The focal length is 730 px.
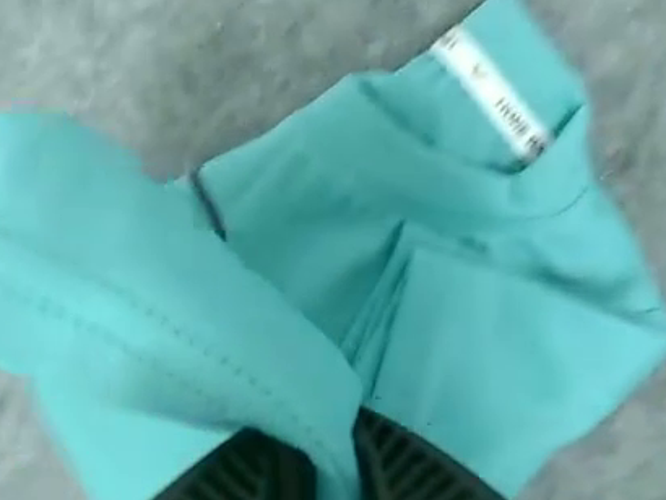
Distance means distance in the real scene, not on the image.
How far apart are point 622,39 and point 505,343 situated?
4.50 inches

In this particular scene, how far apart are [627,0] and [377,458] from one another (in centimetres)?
20.4

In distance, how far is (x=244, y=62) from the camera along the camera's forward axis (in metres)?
0.26

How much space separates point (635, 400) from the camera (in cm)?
23.2

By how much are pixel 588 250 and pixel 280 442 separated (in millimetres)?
135

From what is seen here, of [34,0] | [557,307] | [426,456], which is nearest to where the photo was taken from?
[426,456]

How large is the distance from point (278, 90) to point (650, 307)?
0.462 ft

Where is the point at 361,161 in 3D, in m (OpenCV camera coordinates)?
(0.009, -0.028, 0.232)

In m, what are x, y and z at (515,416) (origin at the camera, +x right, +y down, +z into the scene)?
(0.053, 0.048, 0.206)

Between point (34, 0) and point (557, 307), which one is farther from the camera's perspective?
point (34, 0)

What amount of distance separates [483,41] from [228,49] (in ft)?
0.29

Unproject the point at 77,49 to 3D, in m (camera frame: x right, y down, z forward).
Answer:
(-0.088, -0.069, 0.264)

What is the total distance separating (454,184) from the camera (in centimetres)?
22.5

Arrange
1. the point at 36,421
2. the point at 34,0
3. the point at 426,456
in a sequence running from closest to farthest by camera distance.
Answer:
the point at 426,456 → the point at 36,421 → the point at 34,0

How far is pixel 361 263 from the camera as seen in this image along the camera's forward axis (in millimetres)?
229

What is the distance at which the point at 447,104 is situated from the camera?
0.23 metres

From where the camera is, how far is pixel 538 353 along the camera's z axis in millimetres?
215

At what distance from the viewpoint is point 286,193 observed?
23.6 cm

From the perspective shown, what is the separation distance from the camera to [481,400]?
20.6 centimetres

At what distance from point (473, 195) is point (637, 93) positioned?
0.240ft

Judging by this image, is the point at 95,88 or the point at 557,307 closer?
the point at 557,307

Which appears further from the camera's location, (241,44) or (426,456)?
(241,44)

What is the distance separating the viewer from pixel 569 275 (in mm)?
221
